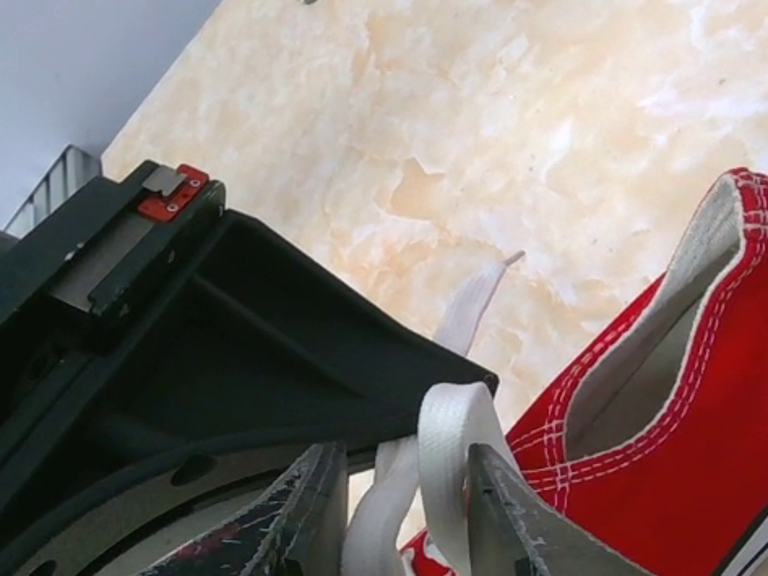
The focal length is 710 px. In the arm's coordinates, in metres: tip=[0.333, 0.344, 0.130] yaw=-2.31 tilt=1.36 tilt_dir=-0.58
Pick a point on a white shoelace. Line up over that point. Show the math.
White shoelace: at (422, 461)
Going straight down, the gripper lands at: (408, 460)
Gap right in the picture ≈ 0.004 m
Gap up in the picture ≈ 0.000 m
Picture right, in the arm's axes = (cos(yaw), sin(yaw)) = (cos(-2.31), sin(-2.31)) = (-0.674, -0.739)
Picture up, in the arm's axes = (-sin(yaw), cos(yaw)) = (0.739, -0.674)
Move = gap right × picture right + gap up × picture up = 0.004 × (-0.674, -0.739) + 0.000 × (0.739, -0.674) = (-0.003, -0.003) m
New position = tip + move = (0.333, 0.344) + (-0.003, -0.003) = (0.330, 0.341) m
Distance to move = √((-0.003)² + (-0.003)²) = 0.004 m
Lined up already (within 0.02 m)? 0.004 < 0.02, so yes
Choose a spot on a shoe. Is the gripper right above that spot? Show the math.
Shoe: at (715, 417)
Going straight down, the gripper lands at: (408, 460)
Gap right in the picture ≈ 0.052 m
Gap up in the picture ≈ 0.015 m
Picture right, in the arm's axes = (cos(yaw), sin(yaw)) = (cos(-2.31), sin(-2.31)) = (-0.674, -0.739)
Picture up, in the arm's axes = (-sin(yaw), cos(yaw)) = (0.739, -0.674)
Move = gap right × picture right + gap up × picture up = 0.052 × (-0.674, -0.739) + 0.015 × (0.739, -0.674) = (-0.024, -0.049) m
New position = tip + move = (0.333, 0.344) + (-0.024, -0.049) = (0.309, 0.295) m
Distance to move = √((-0.024)² + (-0.049)²) = 0.055 m
Lined up (within 0.02 m)? 0.055 ≥ 0.02, so no
